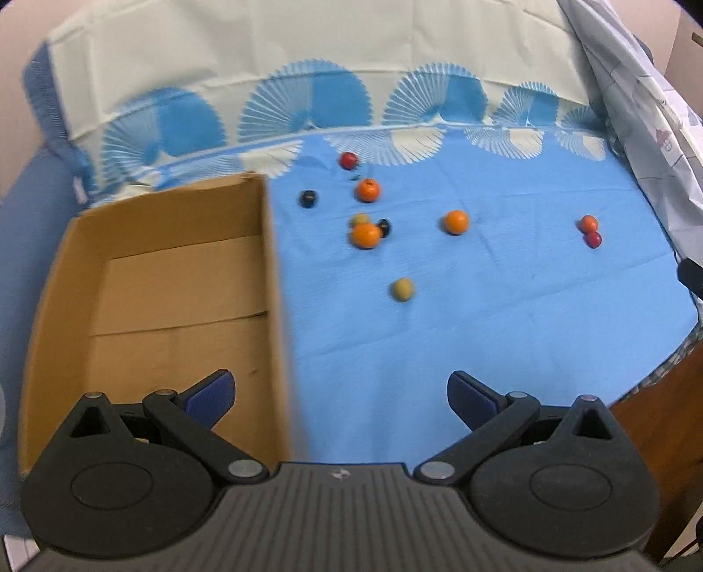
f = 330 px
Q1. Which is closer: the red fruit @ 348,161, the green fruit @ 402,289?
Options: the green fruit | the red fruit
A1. the green fruit

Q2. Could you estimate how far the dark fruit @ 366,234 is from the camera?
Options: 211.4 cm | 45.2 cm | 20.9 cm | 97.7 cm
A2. 45.2 cm

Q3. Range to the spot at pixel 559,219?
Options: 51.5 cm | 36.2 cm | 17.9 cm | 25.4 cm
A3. 51.5 cm

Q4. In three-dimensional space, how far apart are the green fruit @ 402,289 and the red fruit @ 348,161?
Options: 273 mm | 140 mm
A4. 273 mm

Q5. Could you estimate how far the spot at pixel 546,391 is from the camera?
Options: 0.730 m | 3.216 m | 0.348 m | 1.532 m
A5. 0.348 m

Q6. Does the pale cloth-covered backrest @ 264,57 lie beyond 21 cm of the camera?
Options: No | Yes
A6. Yes

